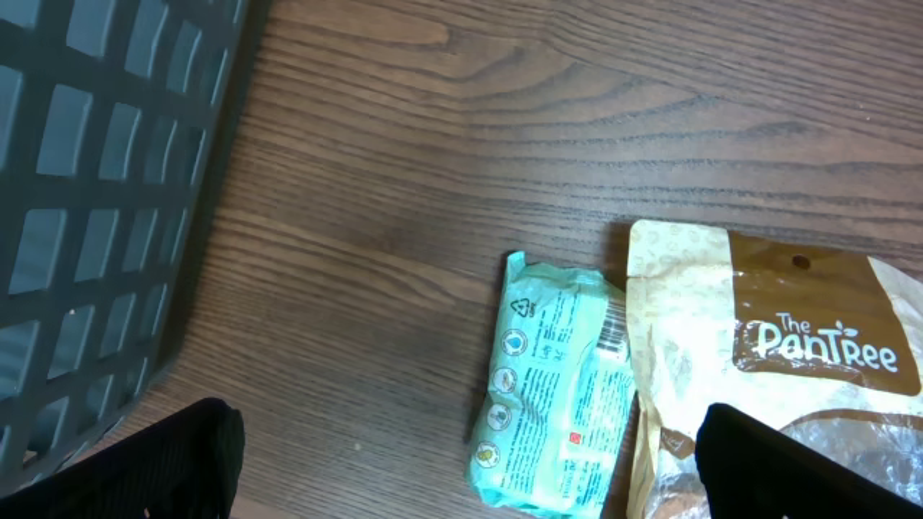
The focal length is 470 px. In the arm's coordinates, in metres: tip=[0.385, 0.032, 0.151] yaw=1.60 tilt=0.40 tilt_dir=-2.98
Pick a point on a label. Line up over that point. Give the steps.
Label: at (818, 325)
Where the gripper would land: (478, 307)
Error right in the picture ≈ 0.145 m
Error up in the picture ≈ 0.002 m
Picture right, in the arm's axes = (cos(yaw), sin(yaw)) = (cos(1.60), sin(1.60)) = (-0.029, 1.000)
Picture up, in the arm's axes = (-sin(yaw), cos(yaw)) = (-1.000, -0.029)
Move = error right × picture right + error up × picture up = 0.145 × (-0.029, 1.000) + 0.002 × (-1.000, -0.029) = (-0.006, 0.145) m
Target = tip + move = (0.385, 0.032) + (-0.006, 0.145) = (0.379, 0.177) m
Length of the move = √((-0.006)² + 0.145²) = 0.145 m
Lined up before the move (within 0.02 m)? 0.145 ≥ 0.02, so no
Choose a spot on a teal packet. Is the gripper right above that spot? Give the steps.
Teal packet: at (553, 420)
Where the gripper would land: (478, 307)
Error right in the picture ≈ 0.038 m
Error up in the picture ≈ -0.051 m
Picture right, in the arm's axes = (cos(yaw), sin(yaw)) = (cos(1.60), sin(1.60)) = (-0.029, 1.000)
Picture up, in the arm's axes = (-sin(yaw), cos(yaw)) = (-1.000, -0.029)
Move = error right × picture right + error up × picture up = 0.038 × (-0.029, 1.000) + (-0.051) × (-1.000, -0.029) = (0.050, 0.039) m
Target = tip + move = (0.385, 0.032) + (0.050, 0.039) = (0.435, 0.071) m
Length of the move = √(0.050² + 0.039²) = 0.063 m
Lined up (within 0.02 m)? 0.063 ≥ 0.02, so no
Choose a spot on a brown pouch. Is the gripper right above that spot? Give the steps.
Brown pouch: at (776, 325)
Where the gripper would land: (478, 307)
Error right in the picture ≈ 0.128 m
Error up in the picture ≈ 0.001 m
Picture right, in the arm's axes = (cos(yaw), sin(yaw)) = (cos(1.60), sin(1.60)) = (-0.029, 1.000)
Picture up, in the arm's axes = (-sin(yaw), cos(yaw)) = (-1.000, -0.029)
Move = error right × picture right + error up × picture up = 0.128 × (-0.029, 1.000) + 0.001 × (-1.000, -0.029) = (-0.005, 0.128) m
Target = tip + move = (0.385, 0.032) + (-0.005, 0.128) = (0.380, 0.160) m
Length of the move = √((-0.005)² + 0.128²) = 0.128 m
Lined up (within 0.02 m)? 0.128 ≥ 0.02, so no
